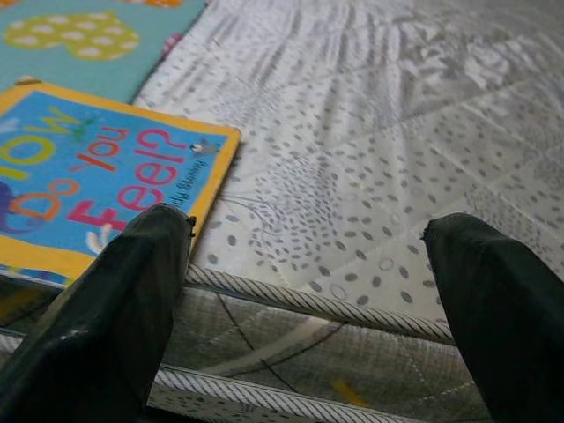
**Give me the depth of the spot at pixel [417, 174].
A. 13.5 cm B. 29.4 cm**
B

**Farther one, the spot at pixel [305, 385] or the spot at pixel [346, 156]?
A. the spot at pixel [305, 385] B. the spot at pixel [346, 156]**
B

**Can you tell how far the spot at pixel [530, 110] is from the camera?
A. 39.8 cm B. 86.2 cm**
A

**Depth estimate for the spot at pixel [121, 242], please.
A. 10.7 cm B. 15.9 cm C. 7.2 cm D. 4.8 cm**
C

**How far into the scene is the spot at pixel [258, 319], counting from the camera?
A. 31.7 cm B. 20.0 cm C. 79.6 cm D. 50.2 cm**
B

